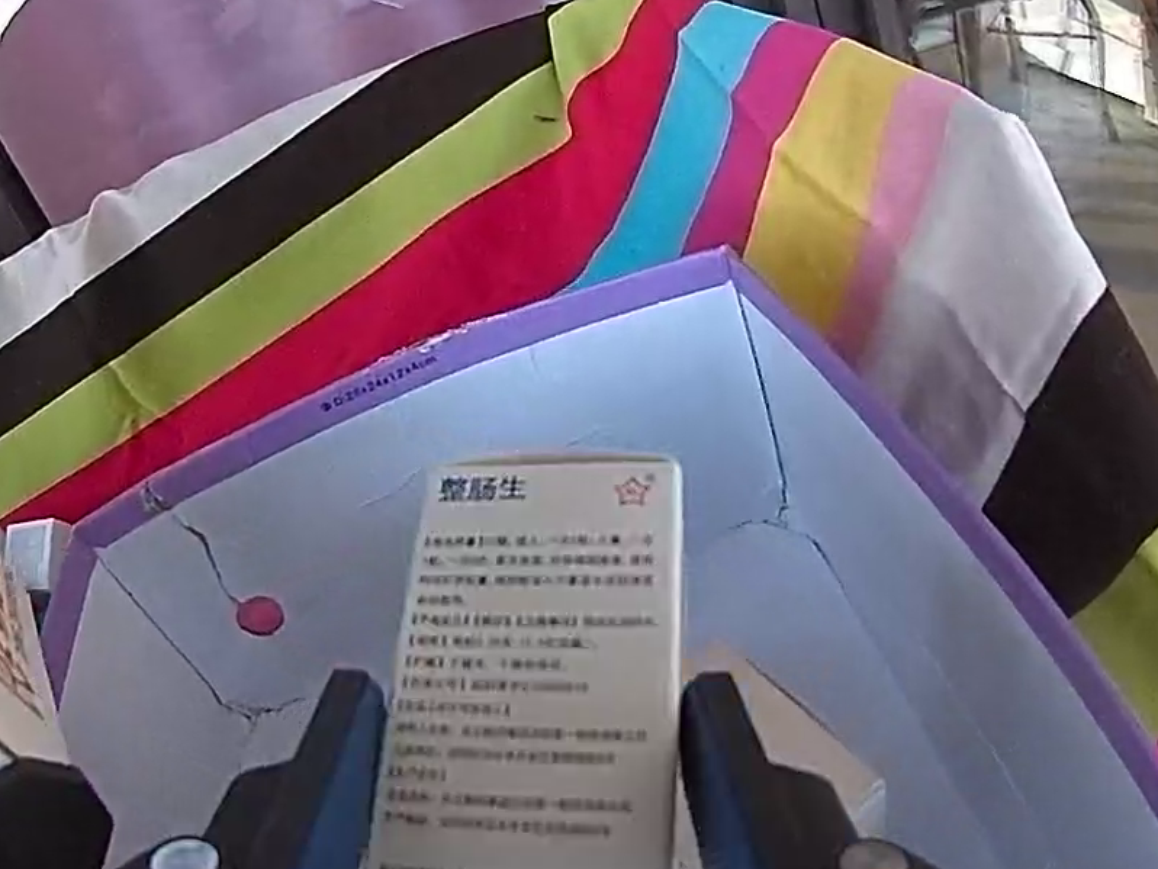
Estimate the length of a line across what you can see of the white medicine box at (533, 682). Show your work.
Real size ≈ 3.9 cm
Edge pixels: (394, 666), (681, 700)
Size in pixels = sqrt((681 - 394)^2 + (700 - 666)^2) = 289 px
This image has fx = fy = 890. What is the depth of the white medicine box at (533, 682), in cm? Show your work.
Distance from the camera = focal length * real size / size in pixels = 890 * 3.9 / 289 = 12.0 cm
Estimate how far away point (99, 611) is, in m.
0.267
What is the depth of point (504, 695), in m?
0.114
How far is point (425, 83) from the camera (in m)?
0.424
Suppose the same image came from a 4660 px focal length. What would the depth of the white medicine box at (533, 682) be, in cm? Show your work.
Distance from the camera = focal length * real size / size in pixels = 4660 * 3.9 / 289 = 62.9 cm
